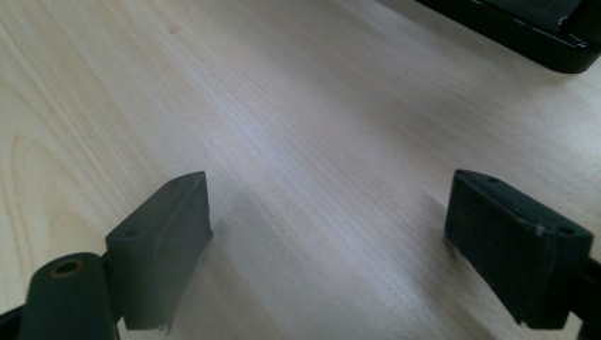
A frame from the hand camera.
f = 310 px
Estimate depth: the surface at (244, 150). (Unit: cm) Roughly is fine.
12

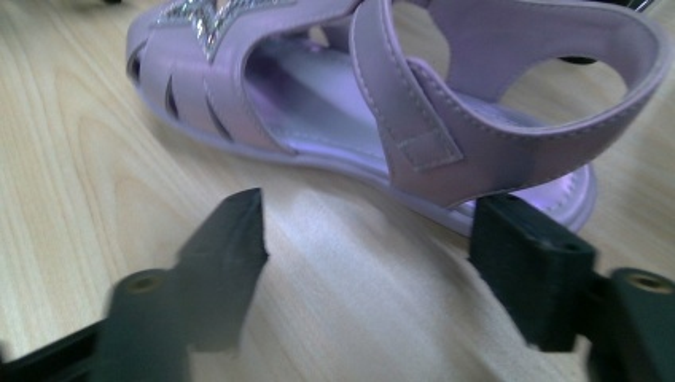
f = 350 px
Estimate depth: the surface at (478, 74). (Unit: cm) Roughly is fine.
13

